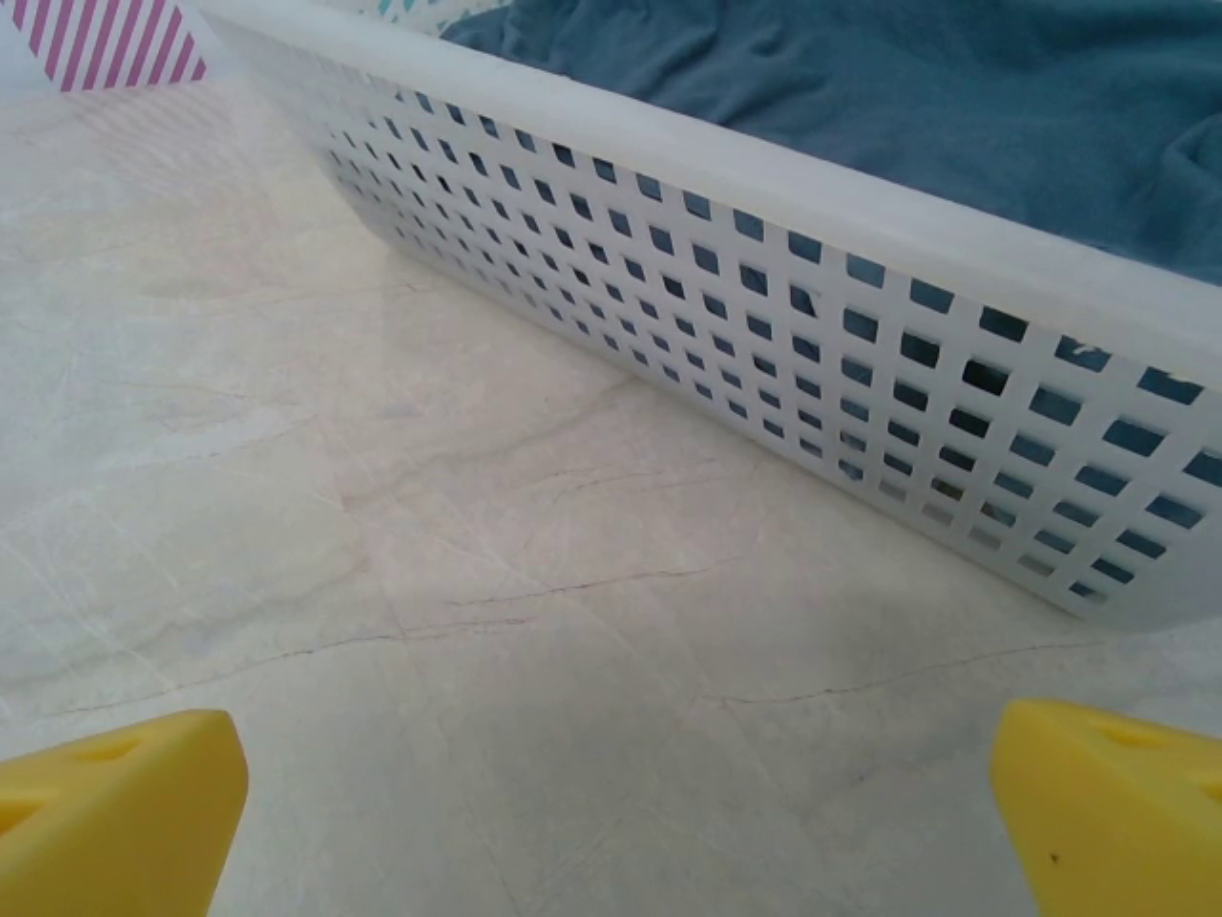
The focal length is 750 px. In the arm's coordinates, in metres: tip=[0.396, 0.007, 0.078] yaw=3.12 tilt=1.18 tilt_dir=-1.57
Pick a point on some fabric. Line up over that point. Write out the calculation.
Fabric: at (1058, 115)
Where the gripper would land: (636, 873)
Gap right in the image ~ 0.146 m
Gap up in the image ~ 0.210 m
Image right, in the arm's axes = (cos(yaw), sin(yaw)) = (cos(3.12), sin(3.12)) = (-1.000, 0.022)
Image up, in the arm's axes = (-sin(yaw), cos(yaw)) = (-0.022, -1.000)
Move = gap right * image right + gap up * image up = 0.146 * (-1.000, 0.022) + 0.210 * (-0.022, -1.000) = (-0.151, -0.207) m
Goal = tip + move = (0.396, 0.007) + (-0.151, -0.207) = (0.245, -0.200) m
Length of the move = sqrt((-0.151)**2 + (-0.207)**2) = 0.256 m
Lined up before the move (within 0.02 m)? 0.256 >= 0.02, so no
